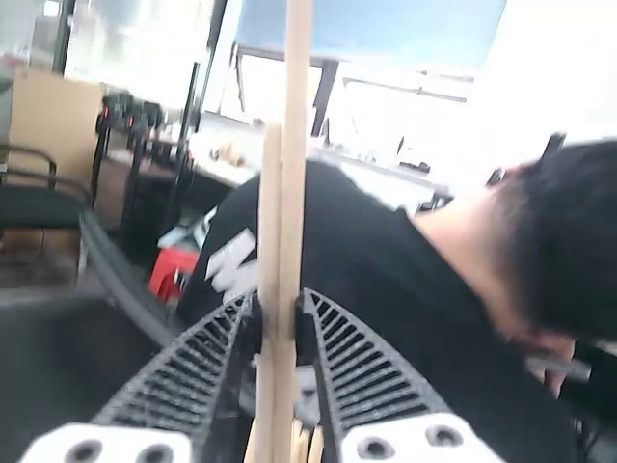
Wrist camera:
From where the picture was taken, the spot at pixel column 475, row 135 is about 1.79 metres away.
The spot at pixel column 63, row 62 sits 2.06 metres from the camera.
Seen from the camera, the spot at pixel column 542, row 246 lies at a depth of 0.31 metres.
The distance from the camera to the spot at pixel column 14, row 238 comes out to 1.69 metres.
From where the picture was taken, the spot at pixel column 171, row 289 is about 1.26 metres away.
